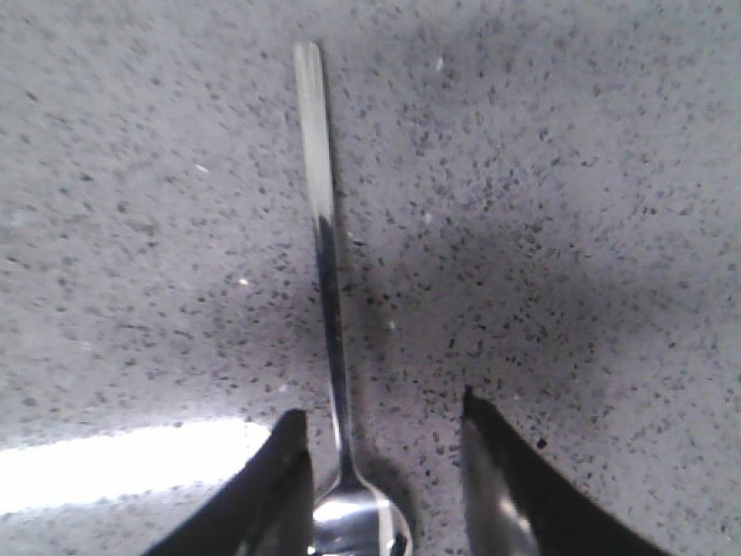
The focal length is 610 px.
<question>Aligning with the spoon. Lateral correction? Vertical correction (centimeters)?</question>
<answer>left by 0.8 cm / down by 7.9 cm</answer>
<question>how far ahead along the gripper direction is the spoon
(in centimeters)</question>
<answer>about 5.8 cm</answer>
